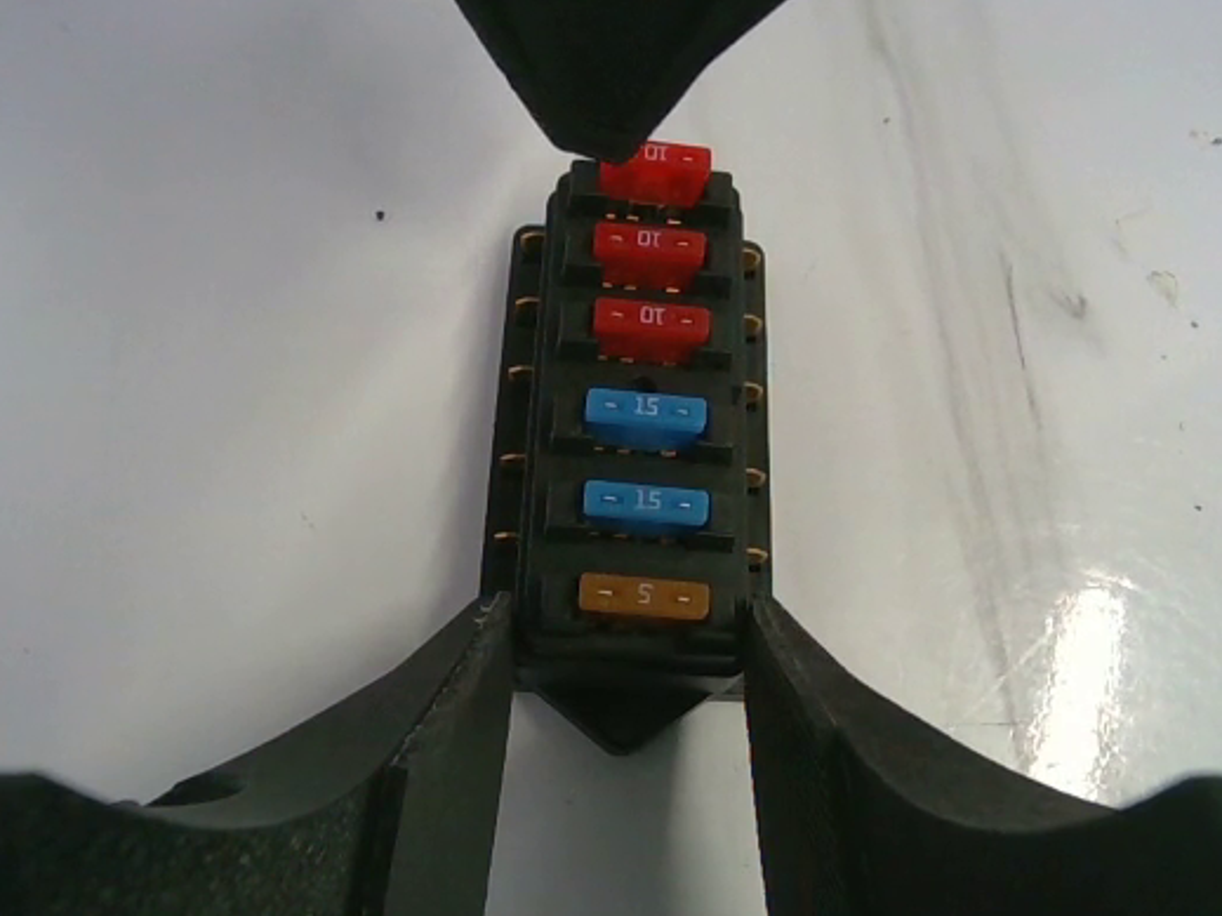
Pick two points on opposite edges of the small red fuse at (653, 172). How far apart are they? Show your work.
Real size ≈ 1.9 cm
Edge pixels: (602, 167), (707, 178)
Size in pixels = √((707 − 602)² + (178 − 167)²) = 106 px
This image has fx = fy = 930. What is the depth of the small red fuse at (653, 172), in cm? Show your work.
Depth = focal length × real size / size in pixels = 930 × 1.9 / 106 = 16.7 cm
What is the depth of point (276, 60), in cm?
20.7
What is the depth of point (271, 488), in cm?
17.0
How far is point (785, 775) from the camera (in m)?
0.107
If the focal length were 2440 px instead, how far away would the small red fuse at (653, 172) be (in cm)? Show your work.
Depth = focal length × real size / size in pixels = 2440 × 1.9 / 106 = 43.7 cm
